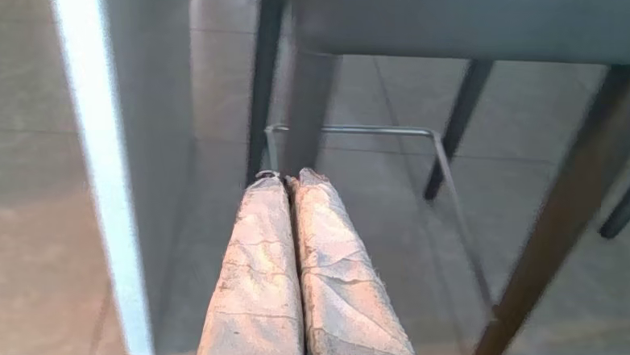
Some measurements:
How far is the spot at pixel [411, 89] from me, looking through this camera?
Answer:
about 149.0 centimeters
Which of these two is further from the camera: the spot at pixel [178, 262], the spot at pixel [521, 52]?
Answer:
the spot at pixel [178, 262]
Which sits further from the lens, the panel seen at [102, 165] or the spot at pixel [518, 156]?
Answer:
the spot at pixel [518, 156]
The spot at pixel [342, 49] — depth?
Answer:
about 46.9 centimeters
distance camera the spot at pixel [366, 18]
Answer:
about 45.2 centimeters
